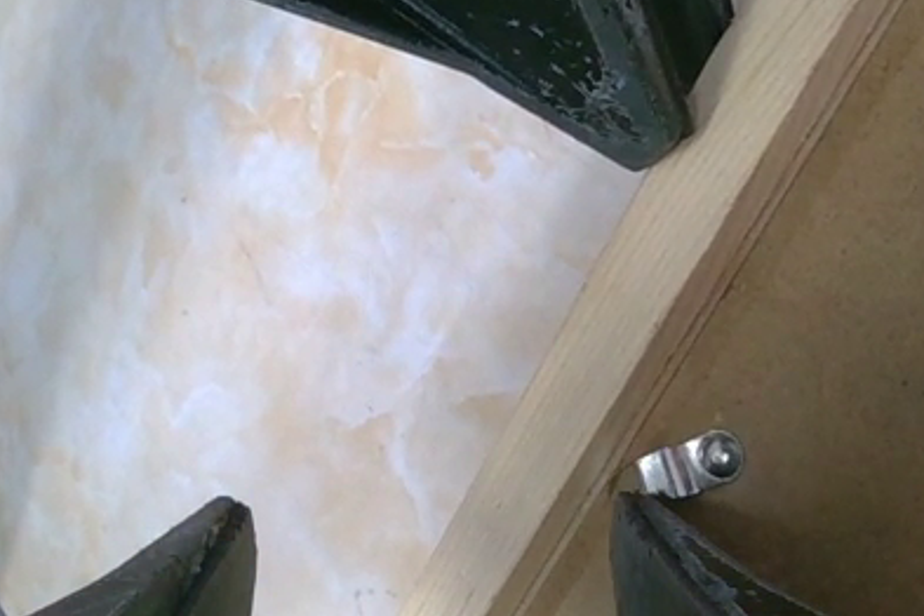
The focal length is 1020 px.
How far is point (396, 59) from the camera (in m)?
0.206
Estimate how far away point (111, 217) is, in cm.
28.6
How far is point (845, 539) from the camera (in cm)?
13.0
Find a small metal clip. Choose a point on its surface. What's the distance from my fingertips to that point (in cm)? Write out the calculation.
Where the fingertips would meet: pixel (434, 518), depth ≈ 14.9 cm
Small metal clip: pixel (692, 466), depth ≈ 14.4 cm
Forward = object depth - fingertip depth = 14.4 - 14.9 = -0.5 cm
Right of the fingertips ≈ 3.7 cm
Down from the fingertips ≈ -0.8 cm
Total distance = √(forward² + right² + down²) = √((-0.5)² + 3.7² + (-0.8)²) = 3.8 cm
